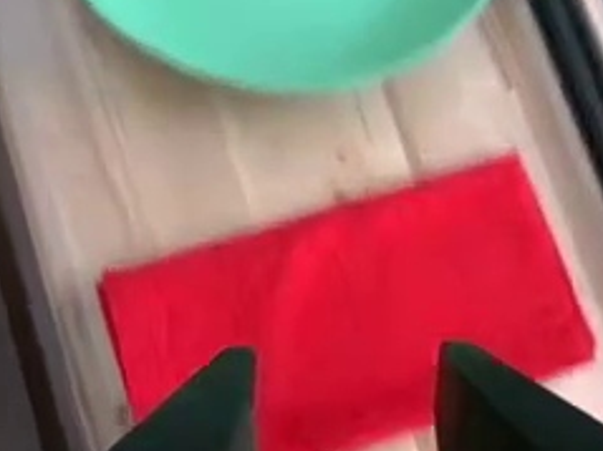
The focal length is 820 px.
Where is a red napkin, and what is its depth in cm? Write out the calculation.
Pixel: (354, 308)
Edge pixels: (127, 402), (570, 270)
Size in the image = sqrt((570 - 127)^2 + (402 - 270)^2) = 462 px
Real size ≈ 22.7 cm
Distance = focal length * real size / size in the image = 820 * 22.7 / 462 = 40.3 cm
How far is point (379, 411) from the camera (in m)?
0.388
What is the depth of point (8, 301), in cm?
38.3
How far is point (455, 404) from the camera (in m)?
0.093
